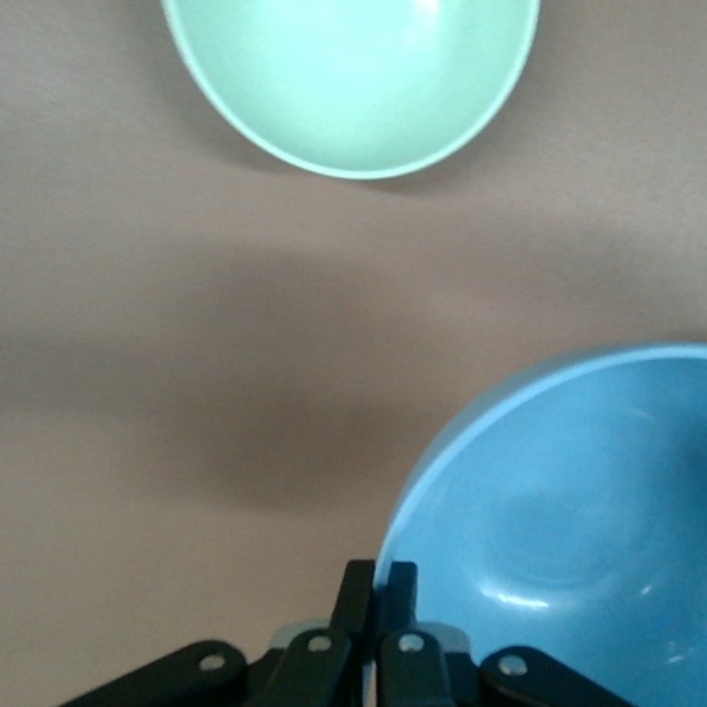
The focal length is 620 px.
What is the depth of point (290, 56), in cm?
26.1
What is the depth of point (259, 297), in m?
0.30
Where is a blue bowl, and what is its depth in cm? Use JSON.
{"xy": [669, 519], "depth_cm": 19.4}
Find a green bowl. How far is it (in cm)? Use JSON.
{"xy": [352, 87], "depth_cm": 26.9}
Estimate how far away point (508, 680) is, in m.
0.11
